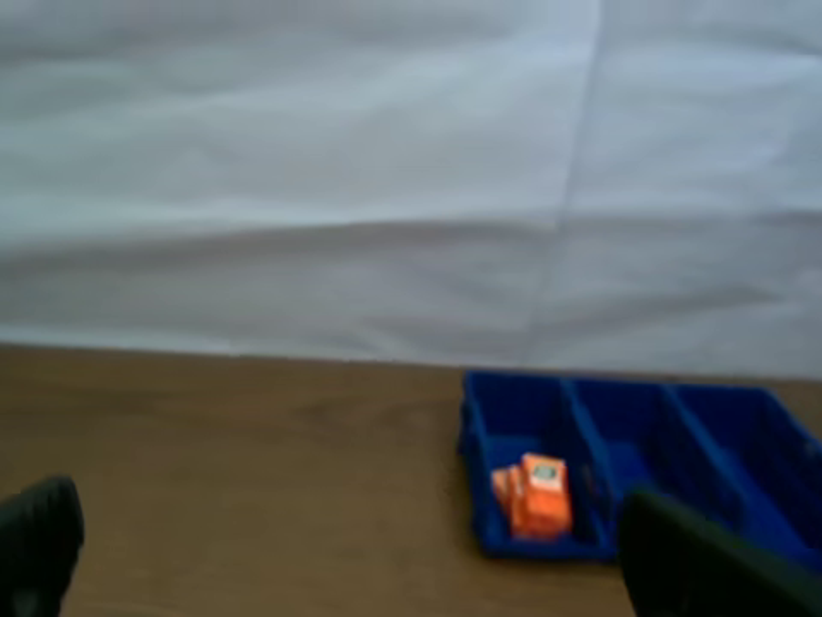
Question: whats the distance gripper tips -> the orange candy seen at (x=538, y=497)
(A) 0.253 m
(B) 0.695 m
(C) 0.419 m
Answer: (C)

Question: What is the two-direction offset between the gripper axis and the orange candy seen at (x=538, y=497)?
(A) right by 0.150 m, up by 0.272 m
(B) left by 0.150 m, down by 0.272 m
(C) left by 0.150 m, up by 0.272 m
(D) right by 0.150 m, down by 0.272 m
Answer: (D)

